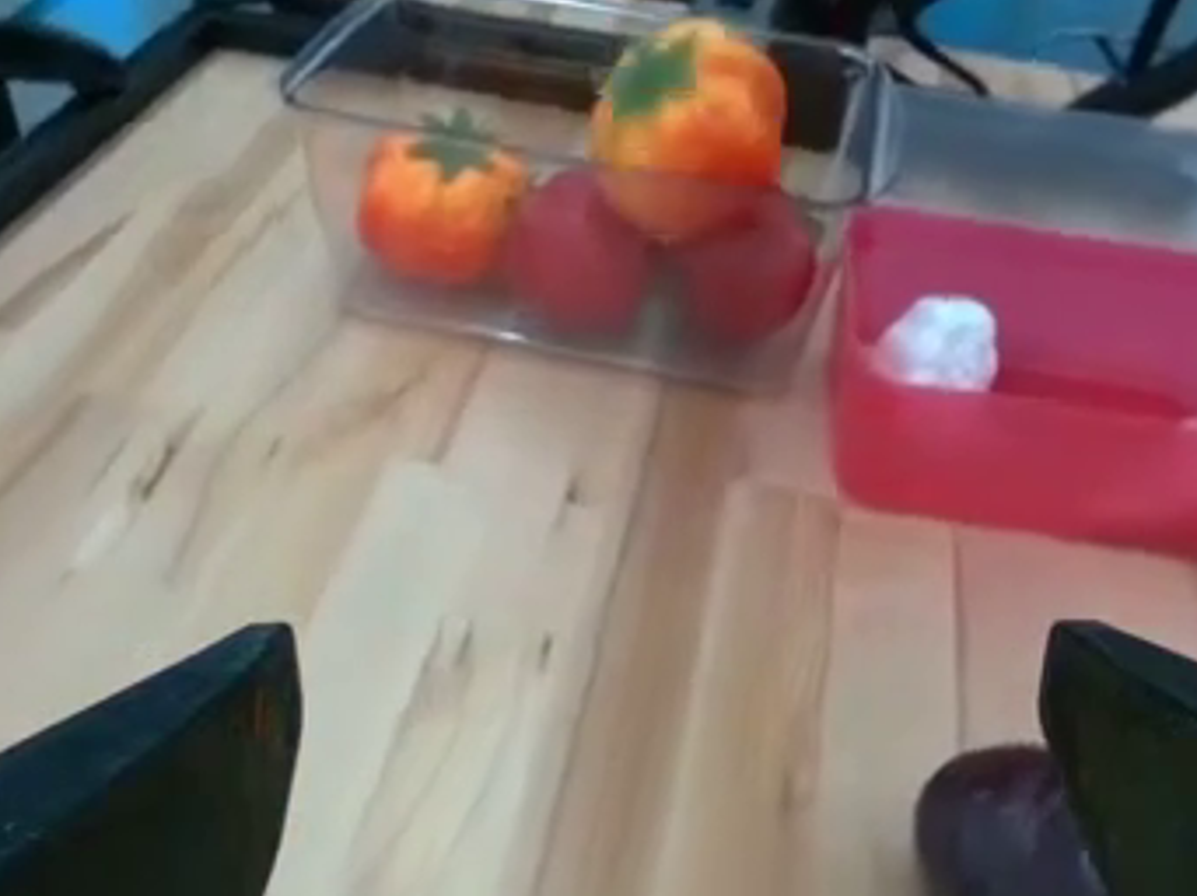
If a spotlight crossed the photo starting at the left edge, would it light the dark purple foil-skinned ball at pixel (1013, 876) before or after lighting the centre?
after
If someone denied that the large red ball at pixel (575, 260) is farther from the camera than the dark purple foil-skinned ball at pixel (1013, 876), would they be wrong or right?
wrong
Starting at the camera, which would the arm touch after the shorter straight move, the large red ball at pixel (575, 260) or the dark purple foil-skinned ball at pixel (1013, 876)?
the dark purple foil-skinned ball
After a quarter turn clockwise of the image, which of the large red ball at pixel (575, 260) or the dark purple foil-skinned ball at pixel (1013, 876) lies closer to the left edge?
the dark purple foil-skinned ball
